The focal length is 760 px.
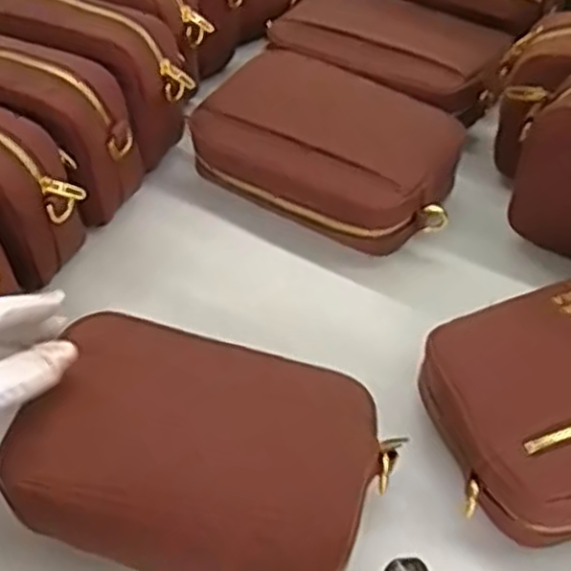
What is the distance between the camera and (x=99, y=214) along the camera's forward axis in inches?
22.47

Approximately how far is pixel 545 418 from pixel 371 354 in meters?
0.132

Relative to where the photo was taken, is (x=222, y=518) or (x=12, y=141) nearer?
(x=222, y=518)

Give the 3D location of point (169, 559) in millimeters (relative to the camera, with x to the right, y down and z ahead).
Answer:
(-60, 140, 389)

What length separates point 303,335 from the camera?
0.527 meters

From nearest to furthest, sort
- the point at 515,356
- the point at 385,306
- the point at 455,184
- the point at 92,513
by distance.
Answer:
the point at 92,513, the point at 515,356, the point at 385,306, the point at 455,184

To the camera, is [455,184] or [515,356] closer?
[515,356]

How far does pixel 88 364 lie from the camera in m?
0.421

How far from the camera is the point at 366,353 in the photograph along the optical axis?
0.516 m

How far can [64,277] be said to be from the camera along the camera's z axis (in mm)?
556

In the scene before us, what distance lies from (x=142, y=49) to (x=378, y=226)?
0.721 ft

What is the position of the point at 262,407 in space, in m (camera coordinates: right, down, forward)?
(-0.013, 0.066, 0.414)

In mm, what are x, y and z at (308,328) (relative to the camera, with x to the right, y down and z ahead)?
(15, 29, 529)

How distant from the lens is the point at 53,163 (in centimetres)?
49.5

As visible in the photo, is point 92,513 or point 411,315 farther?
point 411,315

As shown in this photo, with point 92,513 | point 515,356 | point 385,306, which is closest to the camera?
point 92,513

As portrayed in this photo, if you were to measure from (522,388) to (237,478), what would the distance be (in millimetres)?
161

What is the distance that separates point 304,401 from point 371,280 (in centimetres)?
15.4

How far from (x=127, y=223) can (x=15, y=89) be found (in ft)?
0.431

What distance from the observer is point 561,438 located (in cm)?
40.3

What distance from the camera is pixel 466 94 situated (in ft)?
1.937

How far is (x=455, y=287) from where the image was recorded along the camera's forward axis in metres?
0.543

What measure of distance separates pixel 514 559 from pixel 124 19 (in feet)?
1.465
